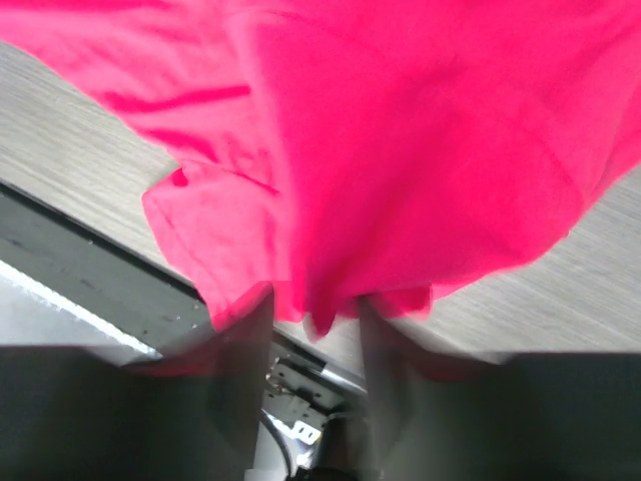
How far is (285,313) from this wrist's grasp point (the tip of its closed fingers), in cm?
19.8

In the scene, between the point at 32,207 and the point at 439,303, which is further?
the point at 32,207

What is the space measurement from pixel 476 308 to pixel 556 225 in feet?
0.314

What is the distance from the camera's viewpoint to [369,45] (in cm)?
19.7

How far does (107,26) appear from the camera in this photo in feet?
0.832

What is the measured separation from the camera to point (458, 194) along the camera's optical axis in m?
0.205

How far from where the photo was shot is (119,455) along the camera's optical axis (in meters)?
0.036

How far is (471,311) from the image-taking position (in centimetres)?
28.0

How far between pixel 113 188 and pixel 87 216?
5.6 cm

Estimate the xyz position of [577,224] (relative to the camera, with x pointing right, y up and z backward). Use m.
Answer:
(0.149, 0.009, -0.226)

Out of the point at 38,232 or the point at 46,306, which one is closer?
the point at 38,232

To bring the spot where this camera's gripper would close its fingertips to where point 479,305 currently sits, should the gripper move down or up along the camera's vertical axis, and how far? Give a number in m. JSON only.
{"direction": "down", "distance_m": 0.028}

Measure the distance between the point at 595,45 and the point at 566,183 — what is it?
0.201ft

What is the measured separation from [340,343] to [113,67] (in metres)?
0.273

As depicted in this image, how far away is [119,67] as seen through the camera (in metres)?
0.267

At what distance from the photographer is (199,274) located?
34.3cm

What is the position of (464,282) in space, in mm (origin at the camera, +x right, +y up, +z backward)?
(91, -27, -251)

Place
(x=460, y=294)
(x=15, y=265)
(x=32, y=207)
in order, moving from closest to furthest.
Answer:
(x=460, y=294) → (x=32, y=207) → (x=15, y=265)

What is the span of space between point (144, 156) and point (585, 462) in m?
0.332

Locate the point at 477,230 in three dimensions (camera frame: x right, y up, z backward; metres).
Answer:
(0.081, 0.005, -0.204)

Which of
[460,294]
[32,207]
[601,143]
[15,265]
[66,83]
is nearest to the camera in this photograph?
[601,143]

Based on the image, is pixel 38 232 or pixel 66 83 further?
pixel 38 232

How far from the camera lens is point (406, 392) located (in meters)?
0.047

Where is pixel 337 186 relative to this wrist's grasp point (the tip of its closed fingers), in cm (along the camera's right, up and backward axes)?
(1.0, 4.5, -5.1)

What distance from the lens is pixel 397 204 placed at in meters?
0.201

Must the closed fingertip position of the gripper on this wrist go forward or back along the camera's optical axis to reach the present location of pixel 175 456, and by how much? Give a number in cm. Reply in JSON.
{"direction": "back", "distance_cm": 10.0}

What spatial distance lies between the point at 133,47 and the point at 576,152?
0.883ft
